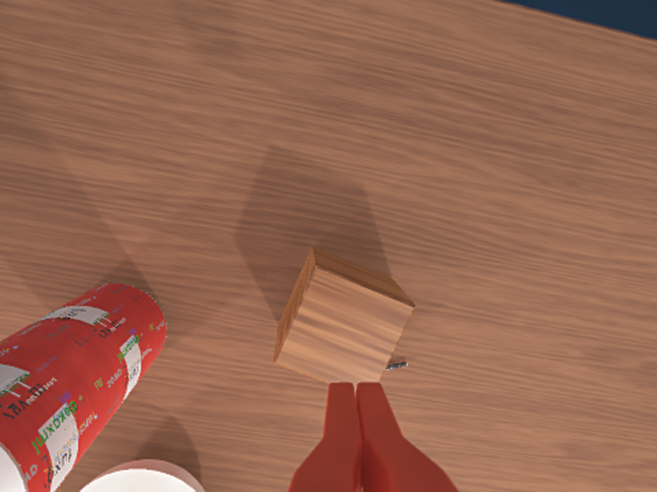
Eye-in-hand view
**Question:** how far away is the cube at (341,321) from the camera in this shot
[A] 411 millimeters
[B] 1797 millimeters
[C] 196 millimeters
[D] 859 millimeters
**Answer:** [C]

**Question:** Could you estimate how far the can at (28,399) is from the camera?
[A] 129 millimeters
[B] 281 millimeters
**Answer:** [A]

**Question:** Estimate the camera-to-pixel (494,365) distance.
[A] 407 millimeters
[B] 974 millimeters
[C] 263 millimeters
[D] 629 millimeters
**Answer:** [C]

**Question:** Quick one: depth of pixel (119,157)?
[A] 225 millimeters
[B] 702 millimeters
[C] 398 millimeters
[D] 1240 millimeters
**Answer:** [A]

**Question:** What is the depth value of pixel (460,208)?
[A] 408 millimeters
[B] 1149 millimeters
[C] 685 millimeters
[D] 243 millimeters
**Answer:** [D]

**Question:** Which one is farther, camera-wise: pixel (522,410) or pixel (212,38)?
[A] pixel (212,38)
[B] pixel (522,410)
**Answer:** [B]

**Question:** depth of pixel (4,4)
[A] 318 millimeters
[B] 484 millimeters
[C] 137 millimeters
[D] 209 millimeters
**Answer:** [D]

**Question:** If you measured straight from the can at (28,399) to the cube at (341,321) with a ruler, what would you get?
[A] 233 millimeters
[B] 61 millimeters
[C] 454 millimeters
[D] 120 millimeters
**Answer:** [D]

